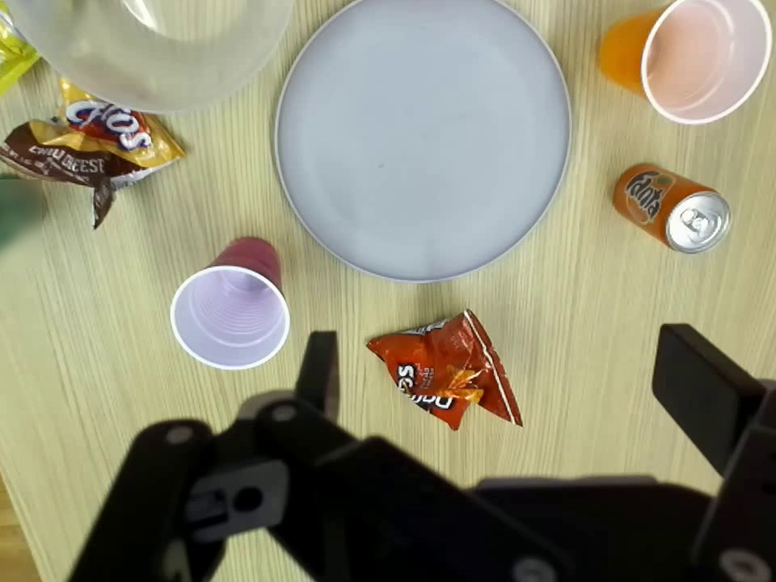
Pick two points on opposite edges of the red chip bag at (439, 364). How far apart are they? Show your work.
Real span ≈ 11.1 cm
Opposite edges: (428, 326), (458, 429)
Span in pixels = √((458 - 428)² + (429 - 326)²) = 107 px
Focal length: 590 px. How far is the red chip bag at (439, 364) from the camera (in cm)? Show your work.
Depth = focal length × real span / span in pixels = 590 × 11.1 / 107 = 61.2 cm
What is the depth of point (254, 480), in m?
0.11
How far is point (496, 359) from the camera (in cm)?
61.1
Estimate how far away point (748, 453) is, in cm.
9.4
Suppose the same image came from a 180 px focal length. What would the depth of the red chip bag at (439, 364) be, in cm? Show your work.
Depth = focal length × real span / span in pixels = 180 × 11.1 / 107 = 18.7 cm
